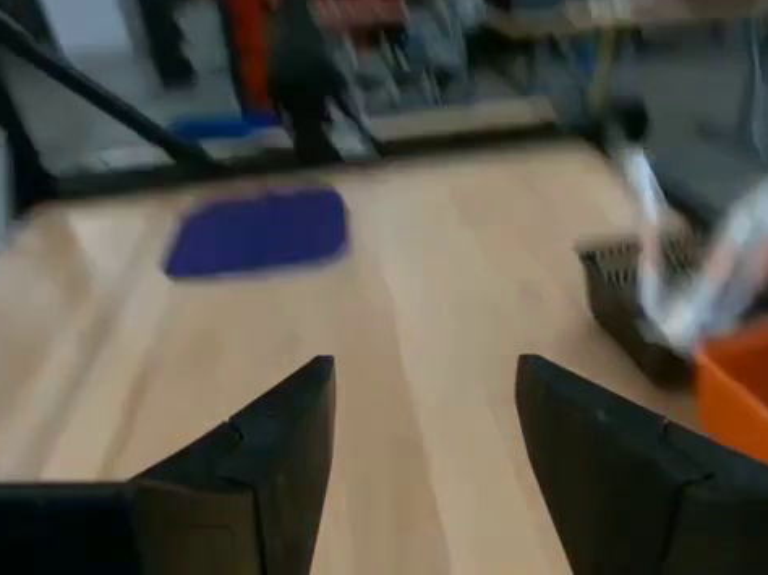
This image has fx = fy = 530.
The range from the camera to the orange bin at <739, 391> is 260 millimetres.
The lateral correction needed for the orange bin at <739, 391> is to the right.
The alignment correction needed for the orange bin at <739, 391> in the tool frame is 172 millimetres to the right and 84 millimetres down.
